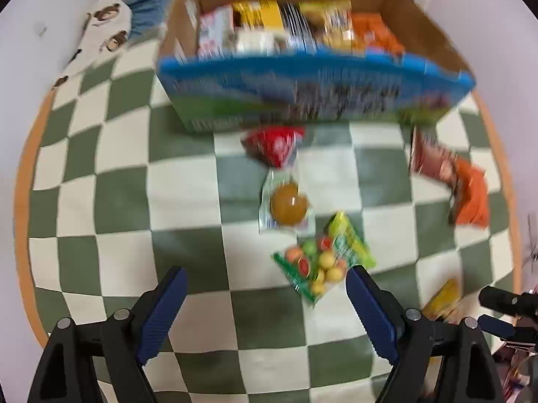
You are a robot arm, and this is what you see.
Prompt: Does the red packet located at (275,144) stretch wider than 0.1m? Yes or no?
Response: no

Prompt: For this photo, is the cardboard box located at (215,94) or the red packet located at (275,144) closer to the camera?
Response: cardboard box

Prompt: How far from the camera would you say the checkered blanket located at (131,196) is (m)? Leave out the unit.
Response: 0.223

